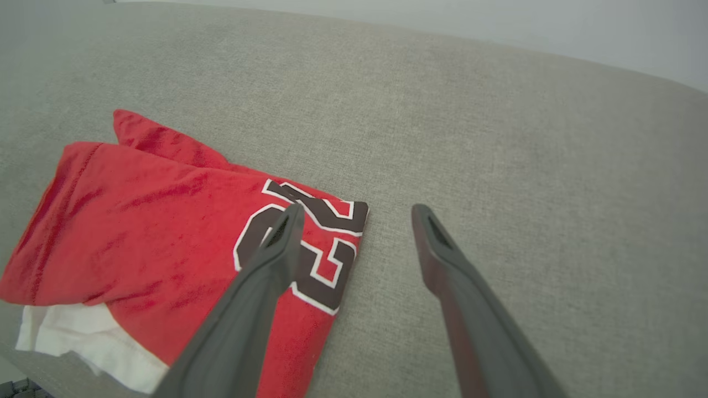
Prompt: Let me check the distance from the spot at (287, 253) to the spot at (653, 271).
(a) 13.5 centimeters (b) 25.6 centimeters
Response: b

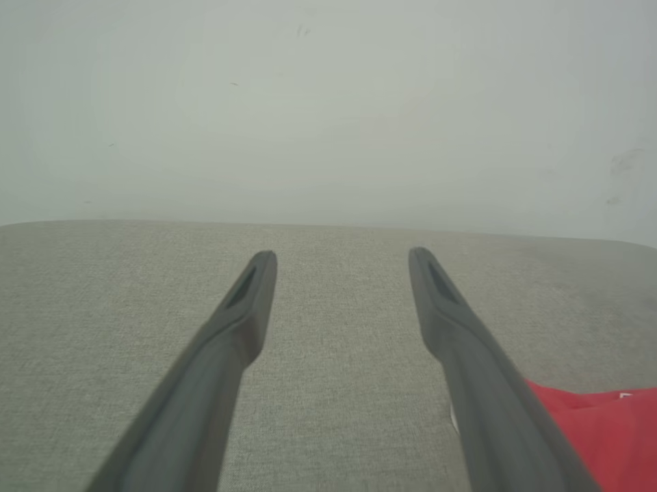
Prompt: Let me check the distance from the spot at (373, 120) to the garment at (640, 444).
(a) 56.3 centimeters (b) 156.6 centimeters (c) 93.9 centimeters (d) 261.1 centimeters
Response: a

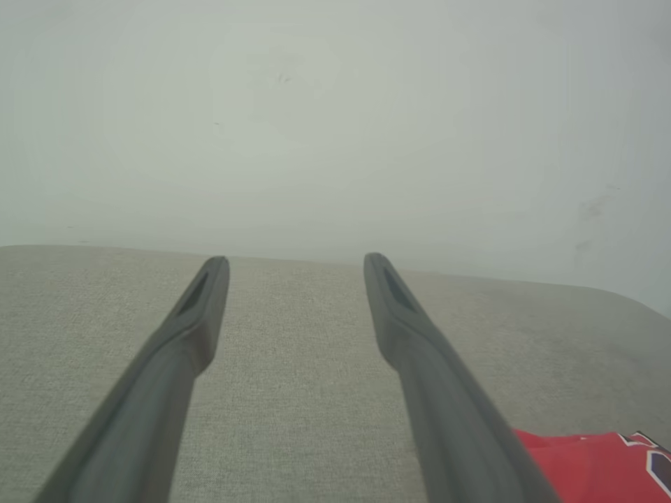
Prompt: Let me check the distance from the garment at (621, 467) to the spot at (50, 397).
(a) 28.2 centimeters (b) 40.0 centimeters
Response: b

